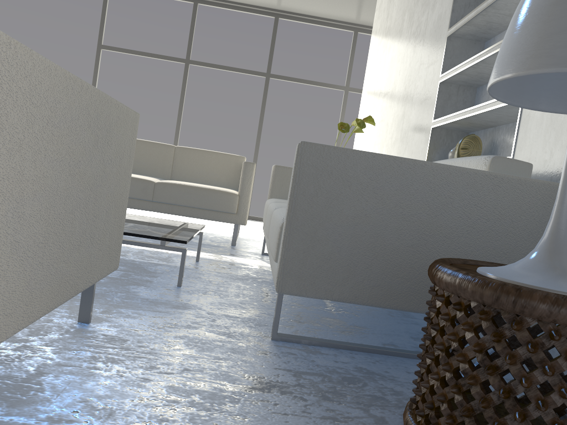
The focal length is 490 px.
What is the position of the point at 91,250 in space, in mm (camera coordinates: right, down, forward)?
(-428, 84, 1091)

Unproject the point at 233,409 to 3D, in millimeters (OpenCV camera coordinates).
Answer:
(-99, 394, 980)

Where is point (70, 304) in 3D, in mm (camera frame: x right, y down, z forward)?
(-652, 281, 1505)

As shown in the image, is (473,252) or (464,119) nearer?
(473,252)

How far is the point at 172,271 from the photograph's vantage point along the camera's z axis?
7.26 feet

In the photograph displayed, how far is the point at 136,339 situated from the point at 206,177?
2731mm

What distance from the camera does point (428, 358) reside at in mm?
946

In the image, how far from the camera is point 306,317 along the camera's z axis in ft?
5.83

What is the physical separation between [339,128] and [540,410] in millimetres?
2611

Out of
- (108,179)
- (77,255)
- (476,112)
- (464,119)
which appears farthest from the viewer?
(464,119)

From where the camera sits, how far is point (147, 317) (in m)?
1.49

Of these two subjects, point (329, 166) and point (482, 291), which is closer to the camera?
point (482, 291)

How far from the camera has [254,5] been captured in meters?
5.72

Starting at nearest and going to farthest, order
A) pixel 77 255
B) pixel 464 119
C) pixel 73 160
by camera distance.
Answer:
pixel 73 160 → pixel 77 255 → pixel 464 119

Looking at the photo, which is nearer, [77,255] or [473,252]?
[77,255]

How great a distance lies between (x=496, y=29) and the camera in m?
2.51

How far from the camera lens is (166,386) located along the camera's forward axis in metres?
1.04

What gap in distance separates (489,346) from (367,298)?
1.97 ft

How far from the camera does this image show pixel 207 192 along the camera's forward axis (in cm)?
335

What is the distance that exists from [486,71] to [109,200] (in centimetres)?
198

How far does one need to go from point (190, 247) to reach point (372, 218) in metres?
1.85

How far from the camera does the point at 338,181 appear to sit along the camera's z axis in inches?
54.6

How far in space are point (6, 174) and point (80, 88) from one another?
28cm
